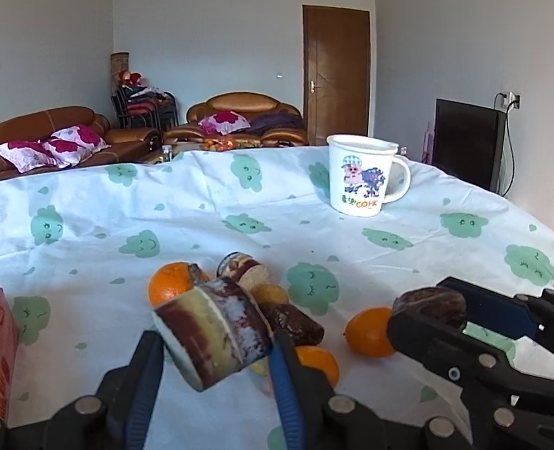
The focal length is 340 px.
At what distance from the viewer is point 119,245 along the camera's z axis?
0.342 meters

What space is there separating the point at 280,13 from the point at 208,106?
1621 mm

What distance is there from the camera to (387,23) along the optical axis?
11.679 feet

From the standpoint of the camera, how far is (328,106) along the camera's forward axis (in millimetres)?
4330

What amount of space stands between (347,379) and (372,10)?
16.003 ft

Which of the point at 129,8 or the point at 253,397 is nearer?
the point at 253,397

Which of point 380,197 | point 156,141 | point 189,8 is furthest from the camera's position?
point 189,8

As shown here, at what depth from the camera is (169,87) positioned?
418.2 centimetres

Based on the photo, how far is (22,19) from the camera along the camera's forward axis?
218.5 centimetres

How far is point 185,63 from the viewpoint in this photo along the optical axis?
4069mm

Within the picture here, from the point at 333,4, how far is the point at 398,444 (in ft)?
15.907

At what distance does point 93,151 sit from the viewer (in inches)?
104.11

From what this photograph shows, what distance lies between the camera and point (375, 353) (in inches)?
8.05

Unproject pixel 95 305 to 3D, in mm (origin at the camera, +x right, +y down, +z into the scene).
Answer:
(-142, 63, 238)

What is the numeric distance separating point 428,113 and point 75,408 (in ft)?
11.803

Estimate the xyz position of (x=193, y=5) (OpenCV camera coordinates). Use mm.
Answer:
(-958, -2957, 3787)

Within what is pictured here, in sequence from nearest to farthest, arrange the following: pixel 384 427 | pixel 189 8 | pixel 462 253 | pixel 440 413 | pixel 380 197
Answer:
pixel 384 427
pixel 440 413
pixel 462 253
pixel 380 197
pixel 189 8

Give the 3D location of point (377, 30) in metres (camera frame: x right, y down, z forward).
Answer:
(1.433, -2.575, 3.893)

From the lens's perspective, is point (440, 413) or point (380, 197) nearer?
point (440, 413)

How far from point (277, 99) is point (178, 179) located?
4124 millimetres

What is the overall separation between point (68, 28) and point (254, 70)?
93.70 inches

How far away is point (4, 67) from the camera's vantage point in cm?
211.1

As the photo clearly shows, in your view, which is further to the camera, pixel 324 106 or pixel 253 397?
pixel 324 106
